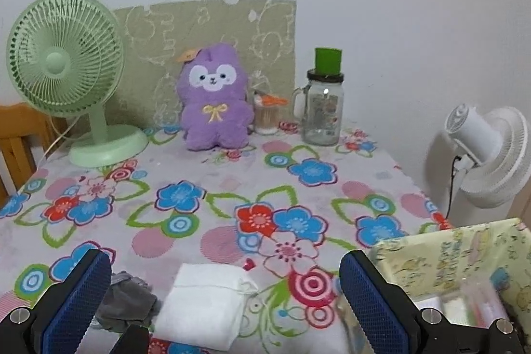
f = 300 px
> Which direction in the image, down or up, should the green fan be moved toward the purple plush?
down
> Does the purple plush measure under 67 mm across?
no
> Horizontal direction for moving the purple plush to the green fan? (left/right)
left
